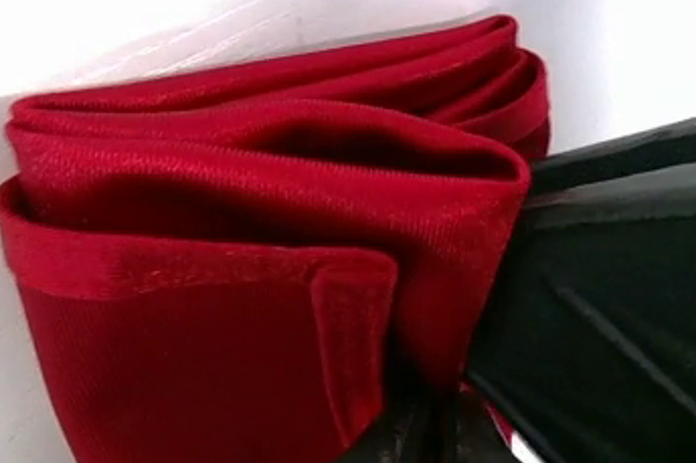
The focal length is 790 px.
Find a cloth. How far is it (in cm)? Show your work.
Pixel: (227, 237)
Opposite edges: (30, 332), (503, 251)
Apparent span = sqrt((503 - 30)^2 + (332 - 251)^2) = 480 px
Physical span ≈ 6.6 cm
Depth = focal length * physical span / apparent span = 790 * 6.6 / 480 = 10.9 cm
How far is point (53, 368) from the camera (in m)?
0.112
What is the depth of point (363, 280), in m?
0.111
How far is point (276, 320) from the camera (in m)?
0.114
